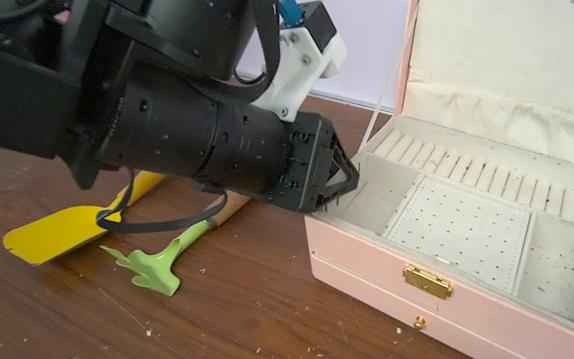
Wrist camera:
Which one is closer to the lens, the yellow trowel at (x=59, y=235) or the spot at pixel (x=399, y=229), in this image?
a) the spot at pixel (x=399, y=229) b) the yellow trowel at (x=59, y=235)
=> a
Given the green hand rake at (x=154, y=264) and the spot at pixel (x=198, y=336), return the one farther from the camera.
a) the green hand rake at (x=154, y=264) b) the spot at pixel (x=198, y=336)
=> a
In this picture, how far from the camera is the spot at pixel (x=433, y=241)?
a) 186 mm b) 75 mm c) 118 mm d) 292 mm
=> d
